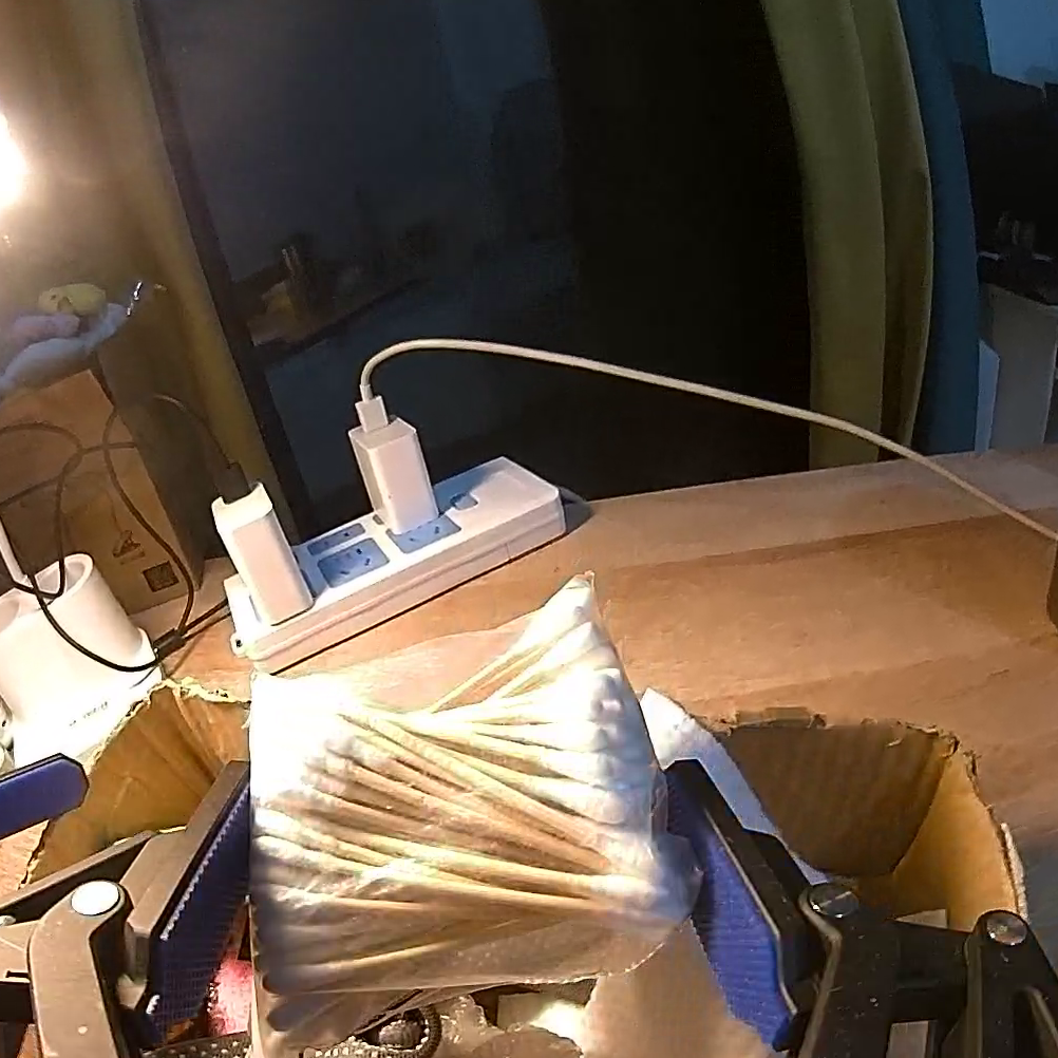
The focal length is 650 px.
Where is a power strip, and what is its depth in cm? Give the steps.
Position in the image: (369, 573)
Opposite edges: (232, 634), (552, 485)
Size in pixels = sqrt((552 - 232)^2 + (634 - 485)^2) = 353 px
Actual size ≈ 19.2 cm
Distance from the camera = focal length * actual size / size in pixels = 650 * 19.2 / 353 = 35.4 cm
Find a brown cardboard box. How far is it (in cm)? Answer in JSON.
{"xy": [23, 464], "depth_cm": 30.3}
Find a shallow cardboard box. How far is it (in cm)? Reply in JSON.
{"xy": [885, 807], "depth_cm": 14.6}
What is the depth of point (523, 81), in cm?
53.0
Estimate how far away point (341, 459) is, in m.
0.615
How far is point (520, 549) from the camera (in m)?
0.356
